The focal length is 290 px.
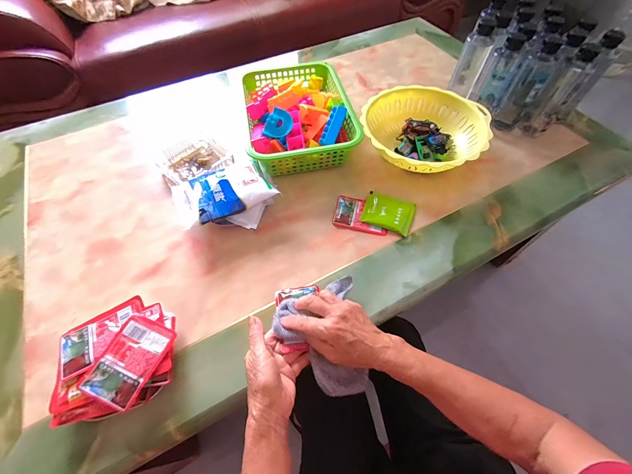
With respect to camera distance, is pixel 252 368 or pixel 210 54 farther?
pixel 210 54

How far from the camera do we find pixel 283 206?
546 mm

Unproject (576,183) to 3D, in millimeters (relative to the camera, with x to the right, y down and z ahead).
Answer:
(530, -109, 588)

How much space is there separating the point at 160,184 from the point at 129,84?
875mm

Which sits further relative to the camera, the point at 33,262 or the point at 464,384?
the point at 33,262

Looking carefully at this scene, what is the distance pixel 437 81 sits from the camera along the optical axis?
29.48 inches

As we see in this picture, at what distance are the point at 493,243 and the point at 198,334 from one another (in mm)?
502

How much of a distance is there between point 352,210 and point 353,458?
1.304 feet

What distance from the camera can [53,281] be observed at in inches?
18.51

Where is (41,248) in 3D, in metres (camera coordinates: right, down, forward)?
(-0.481, 0.020, 0.507)

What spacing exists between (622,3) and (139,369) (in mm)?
2337

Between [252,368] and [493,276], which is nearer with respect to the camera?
[252,368]

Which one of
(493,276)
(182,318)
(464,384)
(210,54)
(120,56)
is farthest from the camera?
(210,54)

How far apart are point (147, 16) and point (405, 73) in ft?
3.711

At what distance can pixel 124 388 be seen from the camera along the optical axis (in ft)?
1.147

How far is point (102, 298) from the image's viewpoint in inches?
17.91

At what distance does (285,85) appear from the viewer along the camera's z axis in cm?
67.4

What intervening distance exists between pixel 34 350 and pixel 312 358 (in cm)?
39.9

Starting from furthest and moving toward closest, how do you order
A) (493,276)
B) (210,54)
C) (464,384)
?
(210,54) > (493,276) > (464,384)

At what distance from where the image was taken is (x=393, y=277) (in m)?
0.470

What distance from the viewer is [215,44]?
1216 millimetres

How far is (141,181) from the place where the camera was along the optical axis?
1.899 feet

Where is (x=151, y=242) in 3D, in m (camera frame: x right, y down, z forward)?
(-0.291, 0.010, 0.511)
